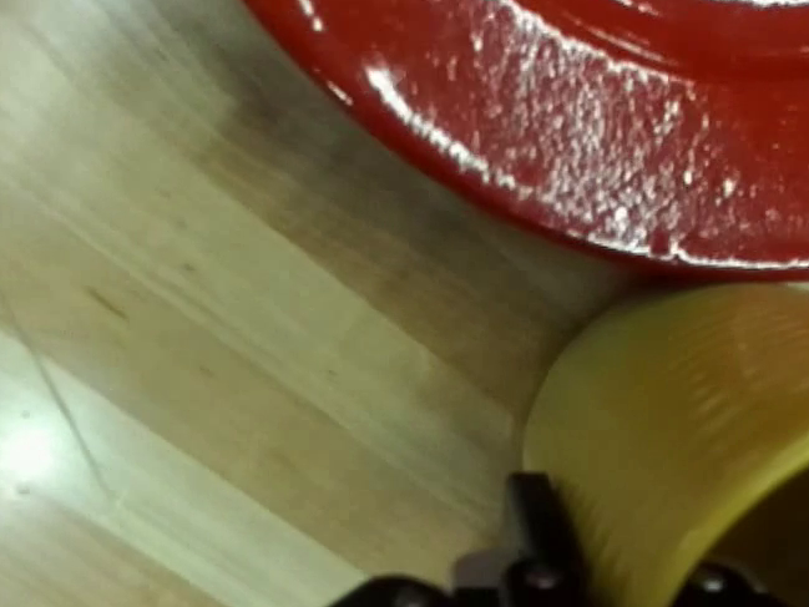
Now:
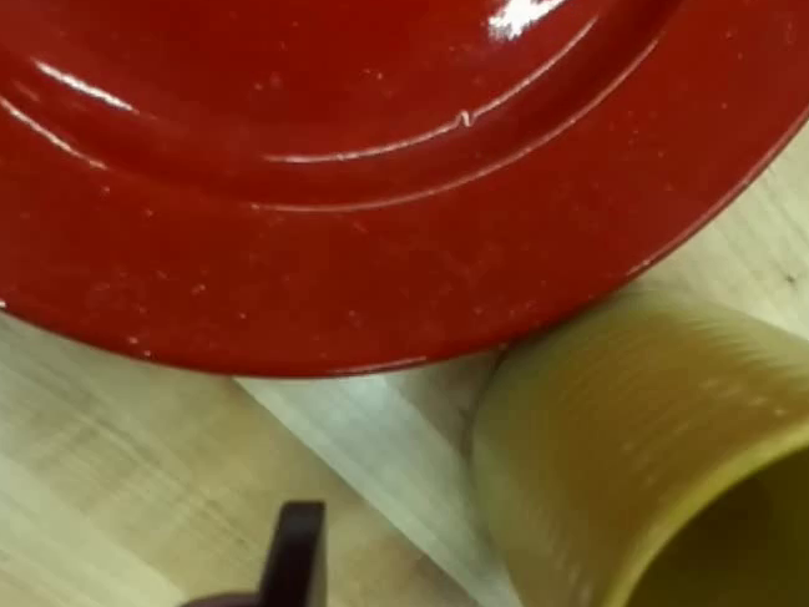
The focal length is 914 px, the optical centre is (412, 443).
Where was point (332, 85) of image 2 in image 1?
out of view
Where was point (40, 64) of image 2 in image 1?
out of view
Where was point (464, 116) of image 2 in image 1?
out of view
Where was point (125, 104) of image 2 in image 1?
out of view
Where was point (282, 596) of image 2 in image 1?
on the gripper
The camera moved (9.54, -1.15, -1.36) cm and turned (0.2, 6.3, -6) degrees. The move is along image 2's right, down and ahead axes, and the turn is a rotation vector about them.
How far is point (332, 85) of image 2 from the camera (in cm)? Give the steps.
Same point in image 1: out of view, so can't triangulate
Depth by eye ≈ 20.0 cm
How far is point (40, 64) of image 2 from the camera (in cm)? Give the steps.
Same point in image 1: out of view, so can't triangulate
Depth by eye ≈ 18.9 cm
